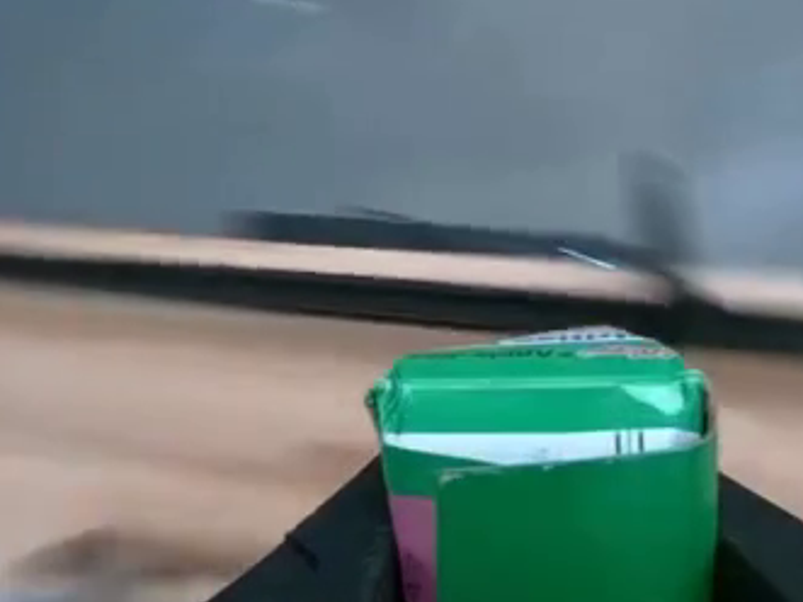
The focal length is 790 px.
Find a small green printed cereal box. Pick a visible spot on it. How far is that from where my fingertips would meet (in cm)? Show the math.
Where the fingertips would meet: pixel (543, 475), depth ≈ 10.9 cm
Small green printed cereal box: pixel (556, 559), depth ≈ 7.6 cm
Ahead = object depth - fingertip depth = 7.6 - 10.9 = -3.3 cm
Right of the fingertips ≈ -0.2 cm
Down from the fingertips ≈ 0.3 cm
Distance = √(ahead² + right² + down²) = √((-3.3)² + (-0.2)² + 0.3²) = 3.3 cm
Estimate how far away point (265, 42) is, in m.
1.632
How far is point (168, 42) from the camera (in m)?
1.707
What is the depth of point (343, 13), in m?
1.606
